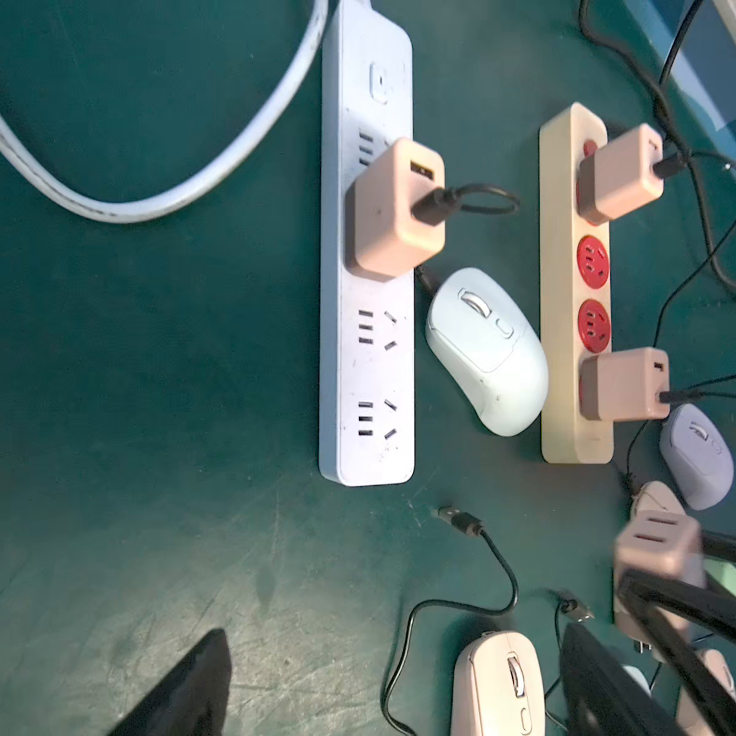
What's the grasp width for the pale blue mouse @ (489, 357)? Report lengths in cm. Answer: 5.6 cm.
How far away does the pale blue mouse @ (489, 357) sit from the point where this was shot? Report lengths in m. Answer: 0.237 m.
